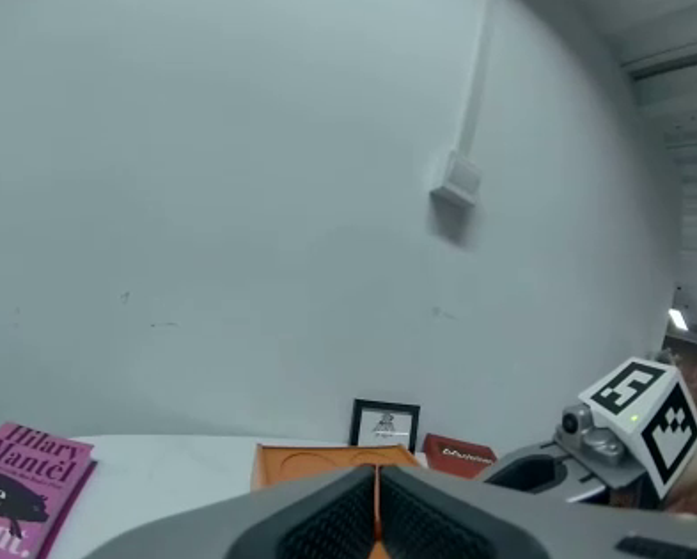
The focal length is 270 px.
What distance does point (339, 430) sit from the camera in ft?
1.591

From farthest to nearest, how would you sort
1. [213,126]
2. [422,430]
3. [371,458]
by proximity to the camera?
[422,430] → [213,126] → [371,458]

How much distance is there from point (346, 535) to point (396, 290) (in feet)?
1.514

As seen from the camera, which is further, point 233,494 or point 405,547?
point 233,494

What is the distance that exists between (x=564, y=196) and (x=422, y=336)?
0.610 m

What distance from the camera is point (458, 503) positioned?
0.198 ft

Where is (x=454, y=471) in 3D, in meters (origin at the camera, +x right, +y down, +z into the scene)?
(0.201, 0.355, 0.397)

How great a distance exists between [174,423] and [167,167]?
0.443 metres

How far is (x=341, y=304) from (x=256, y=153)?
29.9 cm

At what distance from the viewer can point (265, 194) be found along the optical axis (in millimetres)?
445

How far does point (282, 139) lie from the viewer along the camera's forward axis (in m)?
0.449

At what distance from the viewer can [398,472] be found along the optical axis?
86mm

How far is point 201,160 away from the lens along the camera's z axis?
41.6 centimetres

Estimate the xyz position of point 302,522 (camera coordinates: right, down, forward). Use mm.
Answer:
(-13, 63, 52)

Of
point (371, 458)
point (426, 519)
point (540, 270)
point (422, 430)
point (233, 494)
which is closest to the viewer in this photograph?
point (426, 519)

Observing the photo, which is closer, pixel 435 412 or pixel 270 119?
pixel 270 119

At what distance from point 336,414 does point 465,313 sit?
355 millimetres

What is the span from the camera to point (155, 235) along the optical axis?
398 mm

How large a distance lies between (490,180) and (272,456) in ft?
2.244

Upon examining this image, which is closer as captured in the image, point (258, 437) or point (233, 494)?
point (233, 494)

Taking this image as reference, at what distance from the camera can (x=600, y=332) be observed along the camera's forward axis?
29.48 inches

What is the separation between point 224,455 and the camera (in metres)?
0.360

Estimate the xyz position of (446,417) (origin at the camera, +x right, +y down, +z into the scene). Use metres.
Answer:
(0.235, 0.326, 0.558)
